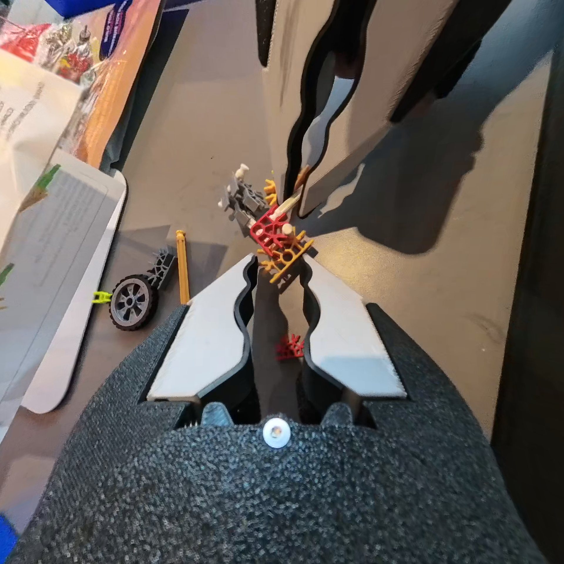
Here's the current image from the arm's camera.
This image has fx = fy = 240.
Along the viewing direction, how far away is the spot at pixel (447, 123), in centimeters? 14.9 centimeters
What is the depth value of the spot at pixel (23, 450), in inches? 8.0 inches
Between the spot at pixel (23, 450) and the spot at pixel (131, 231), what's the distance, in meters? 0.210 meters
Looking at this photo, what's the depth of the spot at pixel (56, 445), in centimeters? 19.4 centimeters
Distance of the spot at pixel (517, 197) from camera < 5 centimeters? no
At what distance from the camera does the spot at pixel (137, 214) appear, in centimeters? 21.4 centimeters
